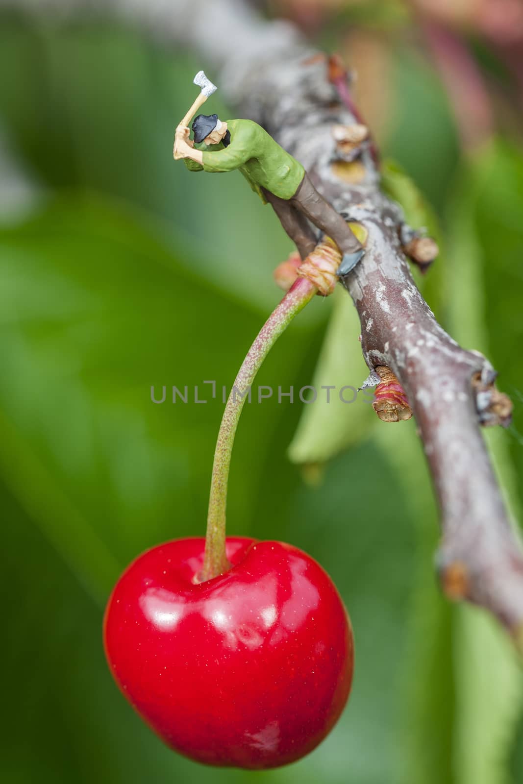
the brown trousers at x=316, y=216 observed depth = 11.7 centimetres
the lumberjack figurine at x=264, y=176 camera distance = 11.4 centimetres
dist point x=472, y=568 to the brown trousers at x=316, y=216 = 4.0 centimetres
camera range to the cherry stem at x=233, y=419 = 12.2 centimetres
further back: point x=444, y=381 or the red cherry at x=231, y=650 = the red cherry at x=231, y=650
point x=472, y=568 z distance from camera = 9.1 centimetres
